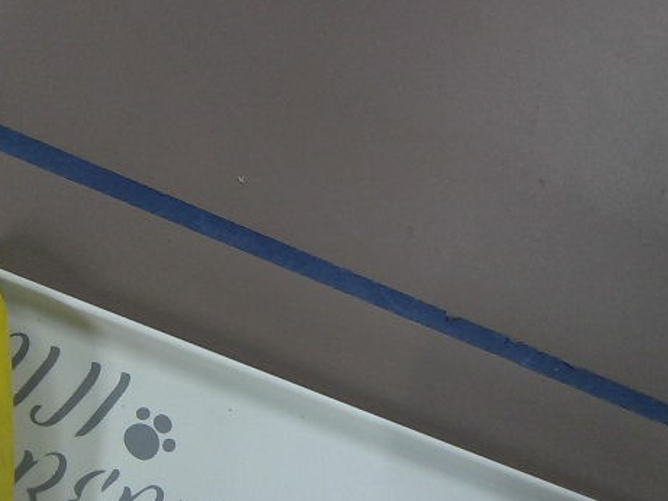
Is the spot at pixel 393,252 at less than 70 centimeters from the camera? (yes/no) yes
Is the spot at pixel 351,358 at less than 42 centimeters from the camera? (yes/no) yes
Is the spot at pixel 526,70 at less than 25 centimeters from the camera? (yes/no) no
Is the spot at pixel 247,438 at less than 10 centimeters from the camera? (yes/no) no
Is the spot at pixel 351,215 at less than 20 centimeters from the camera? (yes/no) no
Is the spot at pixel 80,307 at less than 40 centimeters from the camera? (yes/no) yes
